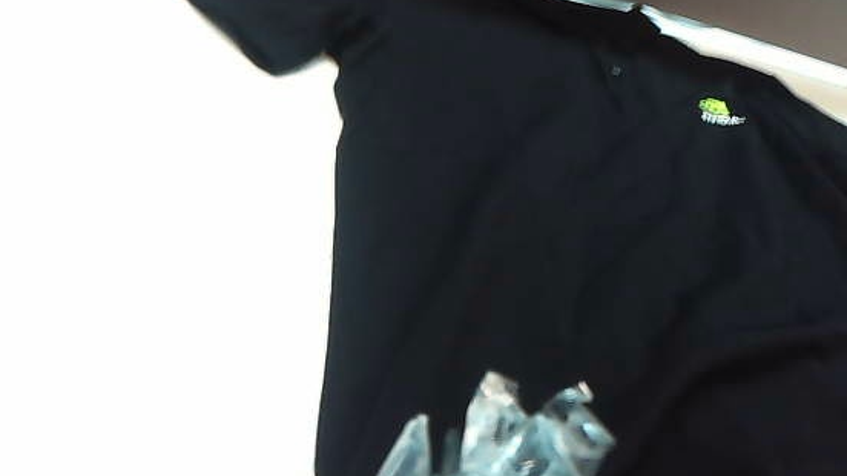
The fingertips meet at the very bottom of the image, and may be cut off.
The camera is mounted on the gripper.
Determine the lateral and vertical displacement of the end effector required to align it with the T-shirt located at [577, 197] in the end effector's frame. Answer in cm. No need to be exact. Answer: right by 5 centimetres, then down by 14 centimetres
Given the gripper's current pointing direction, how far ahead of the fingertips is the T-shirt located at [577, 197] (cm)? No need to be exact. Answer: 31 centimetres
